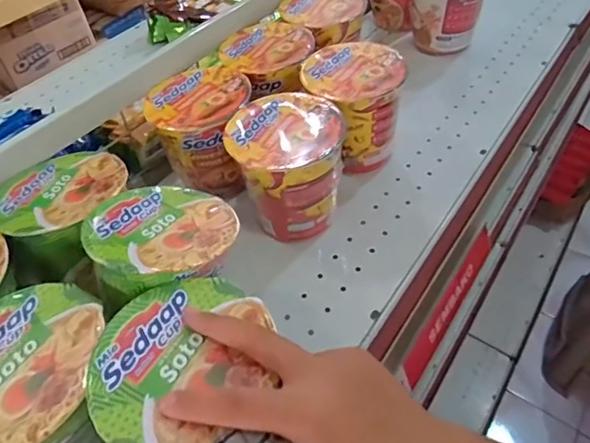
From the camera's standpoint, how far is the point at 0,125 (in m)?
0.53

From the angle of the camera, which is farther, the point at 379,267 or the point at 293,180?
the point at 379,267

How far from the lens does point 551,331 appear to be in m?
1.47

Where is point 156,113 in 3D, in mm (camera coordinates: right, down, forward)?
(-134, -105, 468)

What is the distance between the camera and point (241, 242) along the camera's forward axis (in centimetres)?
48.1

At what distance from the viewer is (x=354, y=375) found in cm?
28.6

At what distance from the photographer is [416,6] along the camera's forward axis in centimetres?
63.7

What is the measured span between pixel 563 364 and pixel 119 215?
1.42 metres

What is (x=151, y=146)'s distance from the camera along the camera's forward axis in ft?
1.79

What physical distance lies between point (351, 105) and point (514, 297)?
1.18 m

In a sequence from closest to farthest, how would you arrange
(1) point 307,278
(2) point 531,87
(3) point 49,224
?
(3) point 49,224 < (1) point 307,278 < (2) point 531,87

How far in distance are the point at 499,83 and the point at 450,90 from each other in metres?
0.06

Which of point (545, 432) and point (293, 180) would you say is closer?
point (293, 180)

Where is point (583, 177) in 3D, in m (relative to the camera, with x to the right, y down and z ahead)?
(0.918, -0.144, 1.577)

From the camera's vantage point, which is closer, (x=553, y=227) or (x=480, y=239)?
(x=480, y=239)

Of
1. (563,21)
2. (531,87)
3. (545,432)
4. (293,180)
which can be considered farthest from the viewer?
(545,432)

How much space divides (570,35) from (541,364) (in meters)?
1.05

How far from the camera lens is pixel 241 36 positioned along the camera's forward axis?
1.832 ft

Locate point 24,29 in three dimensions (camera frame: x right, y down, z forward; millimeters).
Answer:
(-1002, -709, 1748)

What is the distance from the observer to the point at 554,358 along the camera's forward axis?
4.688 feet

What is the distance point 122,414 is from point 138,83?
418 mm

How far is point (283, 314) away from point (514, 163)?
0.59 metres

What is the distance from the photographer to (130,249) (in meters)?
0.34
